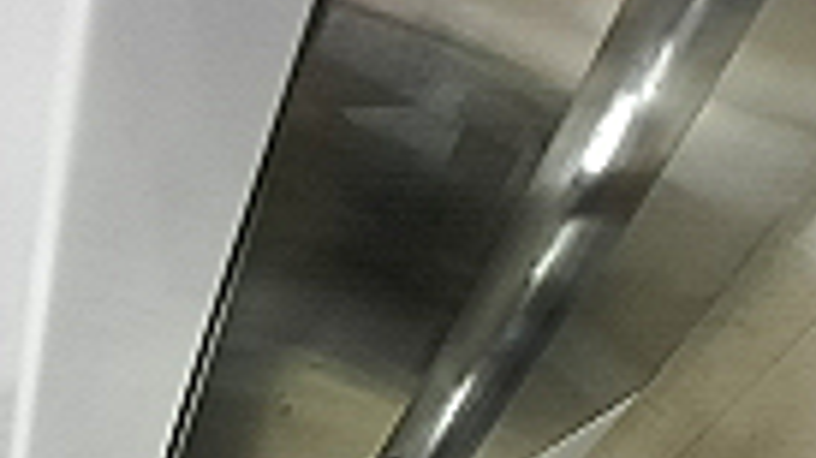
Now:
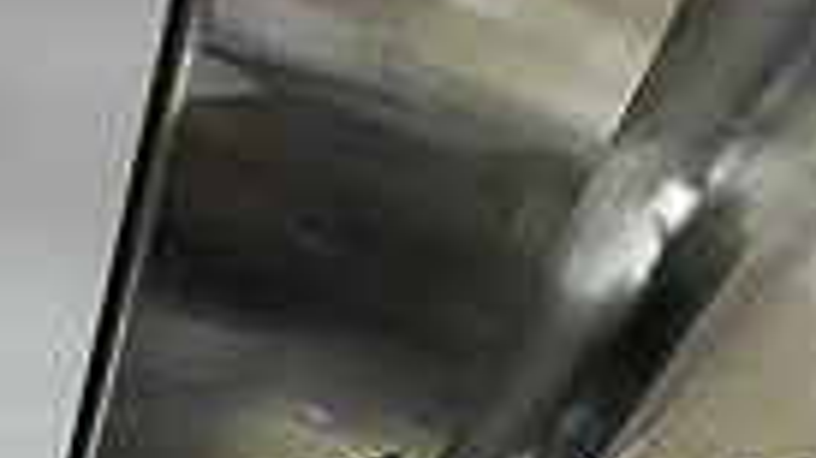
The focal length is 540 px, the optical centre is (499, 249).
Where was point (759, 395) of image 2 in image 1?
[748, 356]
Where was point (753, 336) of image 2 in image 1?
[746, 300]
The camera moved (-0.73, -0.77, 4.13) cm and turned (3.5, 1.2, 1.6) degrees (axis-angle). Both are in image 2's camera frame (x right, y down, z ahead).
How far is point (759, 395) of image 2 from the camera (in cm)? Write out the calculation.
In image 1: (748, 356)
Lens distortion: small
With the camera's turn undone = (748, 356) rotated by (-3.5, -1.2, -1.6) degrees = (741, 383)
Parallax in x = 741 - 759 = -18 px
Pixels from centre = 741 - 499 = 242 px
Depth = (focal length * move right - pixels from centre * move ahead) / parallax = (540 * (-0.73) - 242 * 4.13) / (-18) = (-394.2 - 999.46) / (-18) = -1393.66 / (-18) = 77.4 cm
